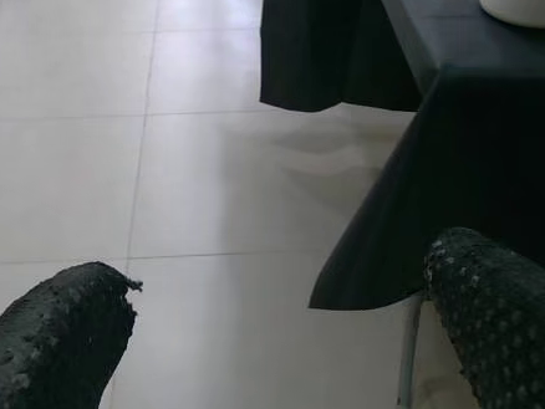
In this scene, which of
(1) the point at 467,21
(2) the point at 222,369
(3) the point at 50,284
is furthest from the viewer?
(2) the point at 222,369

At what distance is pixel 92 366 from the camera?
7.9 centimetres

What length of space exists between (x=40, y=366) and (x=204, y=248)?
1030 millimetres

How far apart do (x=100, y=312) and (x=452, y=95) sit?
22.8 centimetres

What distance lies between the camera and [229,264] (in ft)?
3.452

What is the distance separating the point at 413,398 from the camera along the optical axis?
85.0 cm

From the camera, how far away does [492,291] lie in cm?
8.1

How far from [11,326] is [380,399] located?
86.5 centimetres

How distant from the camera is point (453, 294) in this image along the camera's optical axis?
0.092 meters

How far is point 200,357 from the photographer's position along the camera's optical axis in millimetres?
884

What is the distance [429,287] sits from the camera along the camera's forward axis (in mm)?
102

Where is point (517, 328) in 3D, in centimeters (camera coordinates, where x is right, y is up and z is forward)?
(3.6, -1.8, 7.4)

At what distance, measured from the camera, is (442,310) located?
0.318 ft

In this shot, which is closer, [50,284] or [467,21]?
[50,284]

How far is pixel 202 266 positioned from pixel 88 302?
976 mm

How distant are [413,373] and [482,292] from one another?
34.36 inches

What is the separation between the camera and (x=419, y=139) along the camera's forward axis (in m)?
0.281

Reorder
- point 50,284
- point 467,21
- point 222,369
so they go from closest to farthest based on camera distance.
point 50,284, point 467,21, point 222,369

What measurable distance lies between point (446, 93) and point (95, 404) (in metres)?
0.239

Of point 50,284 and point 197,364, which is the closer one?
point 50,284

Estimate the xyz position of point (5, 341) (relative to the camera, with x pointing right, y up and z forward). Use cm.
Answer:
(-3.6, -1.9, 6.6)

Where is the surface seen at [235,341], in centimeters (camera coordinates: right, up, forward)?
(-6.7, -25.2, 91.1)
